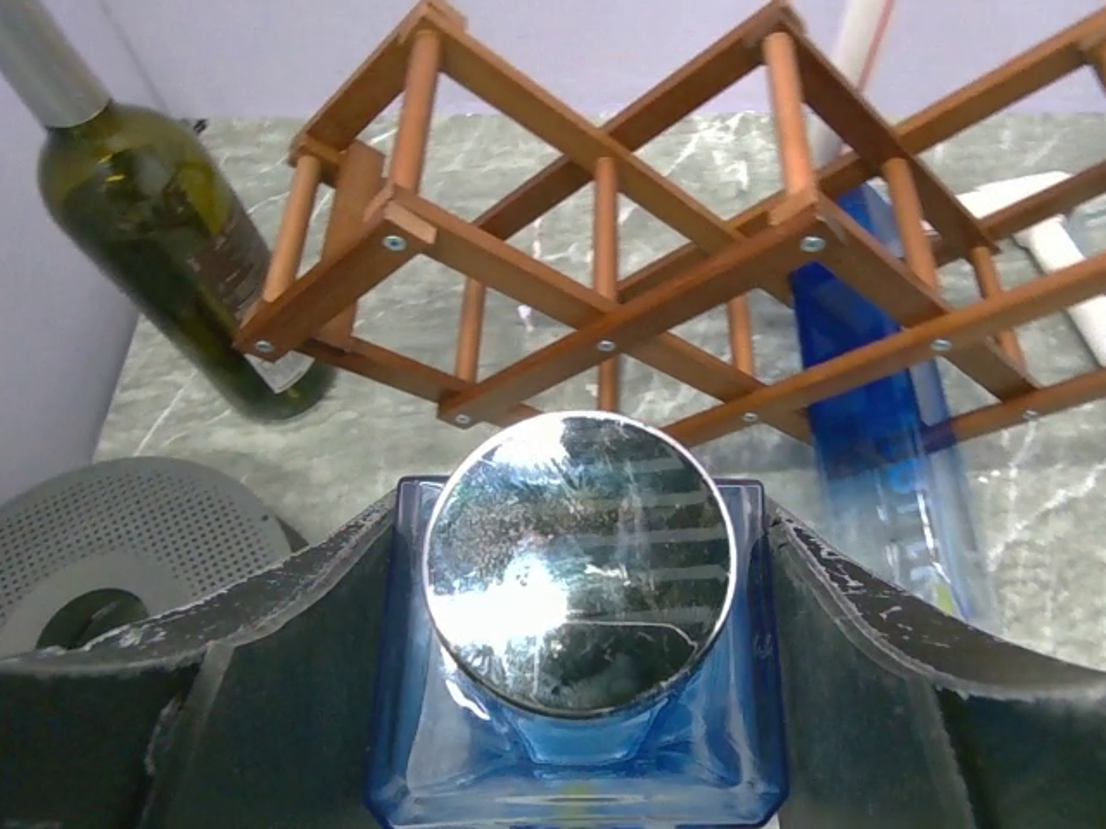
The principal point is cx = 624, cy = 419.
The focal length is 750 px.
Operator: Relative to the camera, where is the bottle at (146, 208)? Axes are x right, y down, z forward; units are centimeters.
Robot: -21.6, -9.5, 33.3
